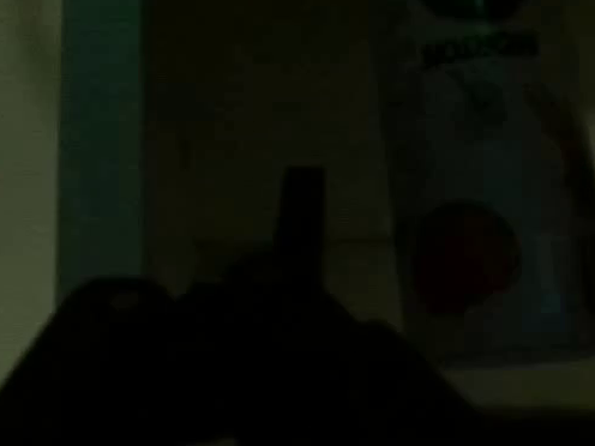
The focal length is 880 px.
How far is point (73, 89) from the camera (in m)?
0.14
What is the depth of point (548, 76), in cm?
16.5
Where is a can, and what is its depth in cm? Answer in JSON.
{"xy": [508, 285], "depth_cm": 14.9}
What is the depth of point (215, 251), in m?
0.48
